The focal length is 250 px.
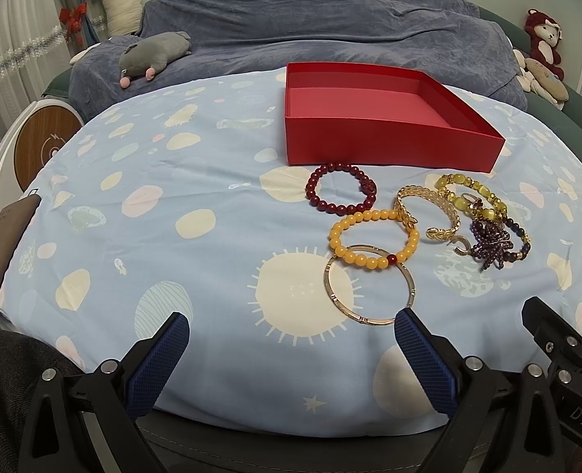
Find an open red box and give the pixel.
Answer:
(376, 114)

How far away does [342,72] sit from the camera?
35.3 centimetres

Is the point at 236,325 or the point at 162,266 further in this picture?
the point at 162,266

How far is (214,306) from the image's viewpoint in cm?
14.9

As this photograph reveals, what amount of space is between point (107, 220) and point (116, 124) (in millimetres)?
315

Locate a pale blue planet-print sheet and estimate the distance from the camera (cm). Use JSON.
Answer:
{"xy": [157, 200], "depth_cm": 21.8}

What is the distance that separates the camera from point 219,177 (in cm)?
23.1

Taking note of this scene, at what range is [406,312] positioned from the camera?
0.331ft

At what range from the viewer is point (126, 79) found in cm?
78.2

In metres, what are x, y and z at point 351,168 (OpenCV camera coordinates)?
(0.056, -0.063, 0.224)

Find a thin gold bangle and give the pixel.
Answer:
(367, 287)

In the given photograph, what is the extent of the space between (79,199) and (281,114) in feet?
0.95

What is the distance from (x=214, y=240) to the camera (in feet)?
0.60

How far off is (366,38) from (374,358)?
1.38 metres

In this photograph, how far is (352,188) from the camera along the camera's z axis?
0.692 ft

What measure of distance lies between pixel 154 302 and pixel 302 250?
110 millimetres

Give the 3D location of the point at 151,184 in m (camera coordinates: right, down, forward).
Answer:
(-0.148, -0.056, 0.235)

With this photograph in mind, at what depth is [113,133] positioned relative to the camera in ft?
1.16

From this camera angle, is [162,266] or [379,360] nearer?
[379,360]
